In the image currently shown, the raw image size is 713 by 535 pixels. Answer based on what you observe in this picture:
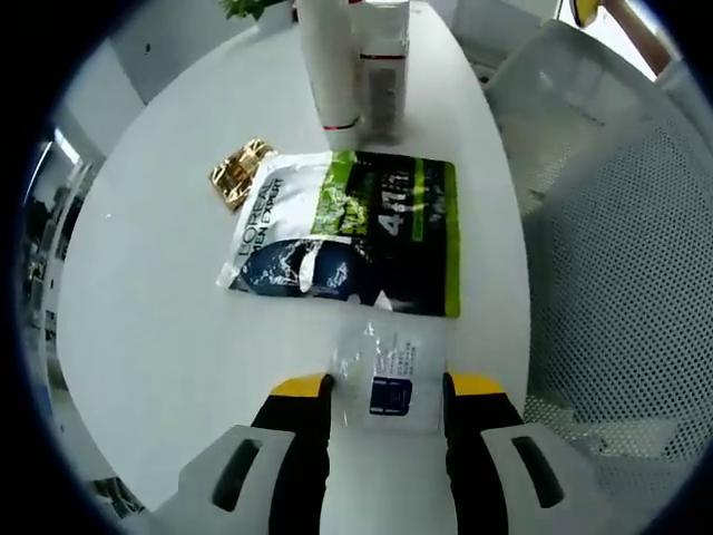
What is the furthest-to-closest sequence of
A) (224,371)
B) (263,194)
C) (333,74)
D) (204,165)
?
(204,165), (263,194), (224,371), (333,74)

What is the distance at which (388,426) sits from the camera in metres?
0.11

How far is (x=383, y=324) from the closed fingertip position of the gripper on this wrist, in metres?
0.02

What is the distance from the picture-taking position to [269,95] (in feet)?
0.71

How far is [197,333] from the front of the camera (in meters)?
0.13

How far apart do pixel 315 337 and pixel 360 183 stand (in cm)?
10.6

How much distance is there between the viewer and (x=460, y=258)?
141 millimetres

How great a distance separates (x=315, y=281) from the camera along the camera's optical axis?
13.6 cm

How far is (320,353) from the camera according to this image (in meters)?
0.13

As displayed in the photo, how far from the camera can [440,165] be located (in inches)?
6.41

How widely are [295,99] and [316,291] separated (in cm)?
23.2

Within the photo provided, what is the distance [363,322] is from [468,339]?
0.06 metres

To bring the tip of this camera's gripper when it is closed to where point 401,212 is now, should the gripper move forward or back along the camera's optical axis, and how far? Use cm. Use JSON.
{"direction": "forward", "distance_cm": 2.5}

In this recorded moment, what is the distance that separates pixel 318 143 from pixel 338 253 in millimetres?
110

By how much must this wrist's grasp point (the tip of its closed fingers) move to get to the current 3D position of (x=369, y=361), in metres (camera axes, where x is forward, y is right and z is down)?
(0.000, -0.003, -0.003)

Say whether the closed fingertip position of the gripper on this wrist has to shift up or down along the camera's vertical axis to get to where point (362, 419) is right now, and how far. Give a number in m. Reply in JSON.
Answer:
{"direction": "down", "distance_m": 0.030}

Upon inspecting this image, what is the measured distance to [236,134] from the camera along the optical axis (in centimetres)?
19.2

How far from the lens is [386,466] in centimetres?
10.4

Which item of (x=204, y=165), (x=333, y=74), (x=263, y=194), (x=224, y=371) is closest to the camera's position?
(x=333, y=74)

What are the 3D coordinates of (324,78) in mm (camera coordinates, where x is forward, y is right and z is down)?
(99, -32, -114)

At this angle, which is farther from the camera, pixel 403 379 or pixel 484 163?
pixel 484 163

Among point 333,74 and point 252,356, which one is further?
point 252,356

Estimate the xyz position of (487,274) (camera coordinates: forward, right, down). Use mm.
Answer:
(138, 68, 0)

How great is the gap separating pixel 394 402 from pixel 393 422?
12mm

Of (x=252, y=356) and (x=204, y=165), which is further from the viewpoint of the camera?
(x=204, y=165)

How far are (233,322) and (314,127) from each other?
0.591ft

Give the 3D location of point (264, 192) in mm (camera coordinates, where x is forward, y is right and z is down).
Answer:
(159, -88, -64)
